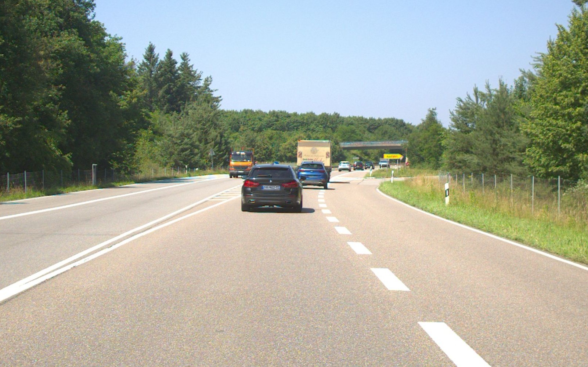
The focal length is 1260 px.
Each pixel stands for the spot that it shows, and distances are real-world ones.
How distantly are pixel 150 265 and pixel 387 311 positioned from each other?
6015 millimetres

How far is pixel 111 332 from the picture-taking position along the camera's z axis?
1095 cm

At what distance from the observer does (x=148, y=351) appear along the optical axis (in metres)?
9.86

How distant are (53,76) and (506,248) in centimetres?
4879

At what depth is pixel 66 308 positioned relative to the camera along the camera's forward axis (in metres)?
12.6

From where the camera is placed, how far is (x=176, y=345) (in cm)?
1024

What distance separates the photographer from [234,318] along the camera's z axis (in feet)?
39.3

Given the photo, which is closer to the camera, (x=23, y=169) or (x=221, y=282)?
(x=221, y=282)

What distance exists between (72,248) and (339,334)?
10.9 metres

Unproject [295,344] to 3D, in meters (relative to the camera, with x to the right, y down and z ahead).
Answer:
(0.01, 1.32, 10.37)

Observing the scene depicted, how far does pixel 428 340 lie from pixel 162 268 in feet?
24.1

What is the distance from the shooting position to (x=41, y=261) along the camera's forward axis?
1818 centimetres

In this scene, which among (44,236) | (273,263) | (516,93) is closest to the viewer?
(273,263)

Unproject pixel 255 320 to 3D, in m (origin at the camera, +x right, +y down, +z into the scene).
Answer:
(-0.37, 1.29, 11.84)

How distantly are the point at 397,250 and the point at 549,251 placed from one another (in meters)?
2.89

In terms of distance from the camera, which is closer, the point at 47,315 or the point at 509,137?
the point at 47,315

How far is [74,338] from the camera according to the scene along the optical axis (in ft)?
34.6

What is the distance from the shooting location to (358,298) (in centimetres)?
1390

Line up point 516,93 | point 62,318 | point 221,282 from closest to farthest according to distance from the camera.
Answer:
point 62,318 < point 221,282 < point 516,93

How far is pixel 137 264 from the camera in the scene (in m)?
18.0

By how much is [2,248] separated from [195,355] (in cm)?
1164

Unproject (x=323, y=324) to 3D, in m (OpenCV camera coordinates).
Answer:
(0.27, 1.30, 11.75)

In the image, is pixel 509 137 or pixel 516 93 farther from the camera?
pixel 516 93
